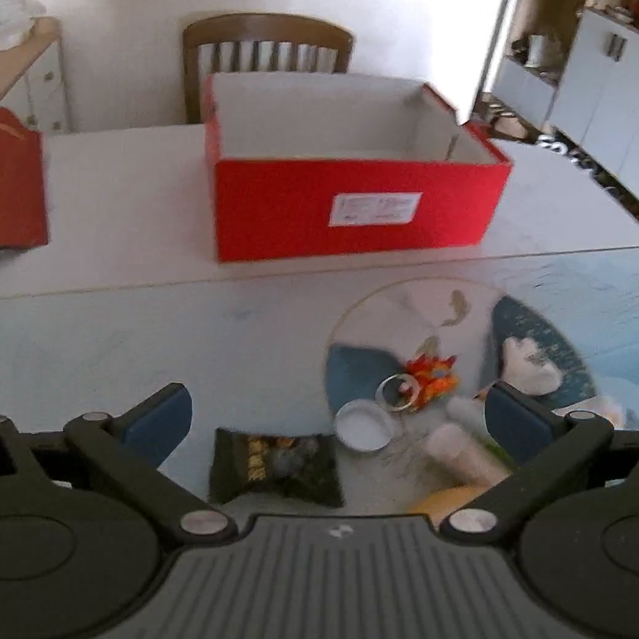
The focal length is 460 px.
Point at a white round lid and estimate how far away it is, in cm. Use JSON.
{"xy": [364, 424], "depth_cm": 30.1}
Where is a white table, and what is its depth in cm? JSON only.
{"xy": [112, 213], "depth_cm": 43.4}
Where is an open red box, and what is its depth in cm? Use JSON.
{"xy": [357, 204], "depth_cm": 39.3}
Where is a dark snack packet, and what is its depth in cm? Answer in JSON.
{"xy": [277, 467], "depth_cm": 24.9}
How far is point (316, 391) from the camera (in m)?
0.33
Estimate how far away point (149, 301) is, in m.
0.36
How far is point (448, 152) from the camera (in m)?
0.51
